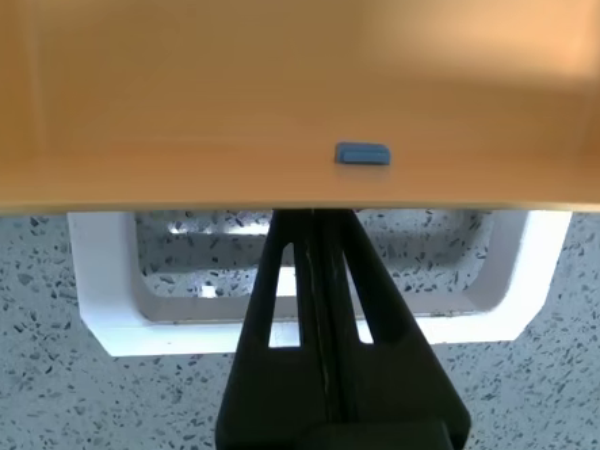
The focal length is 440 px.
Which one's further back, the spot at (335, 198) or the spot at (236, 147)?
the spot at (236, 147)

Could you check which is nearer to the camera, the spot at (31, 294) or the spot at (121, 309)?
the spot at (121, 309)

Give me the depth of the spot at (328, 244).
9.8 centimetres

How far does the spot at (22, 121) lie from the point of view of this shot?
10.9 centimetres

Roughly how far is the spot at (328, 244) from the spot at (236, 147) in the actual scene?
5.0 centimetres

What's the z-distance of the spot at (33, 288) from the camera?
15.2 centimetres

